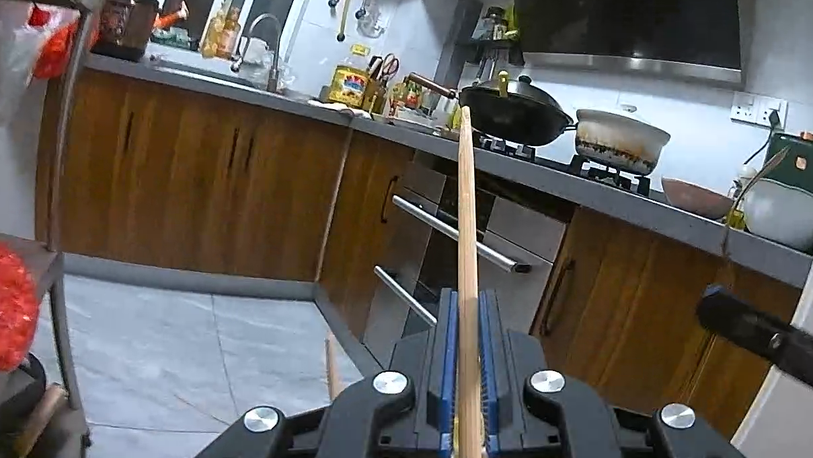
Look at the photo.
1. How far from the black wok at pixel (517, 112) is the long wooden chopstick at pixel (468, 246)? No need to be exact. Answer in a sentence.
The distance from the long wooden chopstick at pixel (468, 246) to the black wok at pixel (517, 112) is 107cm.
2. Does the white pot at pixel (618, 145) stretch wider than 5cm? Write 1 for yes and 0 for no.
1
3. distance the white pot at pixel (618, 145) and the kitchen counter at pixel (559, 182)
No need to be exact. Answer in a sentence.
The distance of the white pot at pixel (618, 145) from the kitchen counter at pixel (559, 182) is about 28cm.
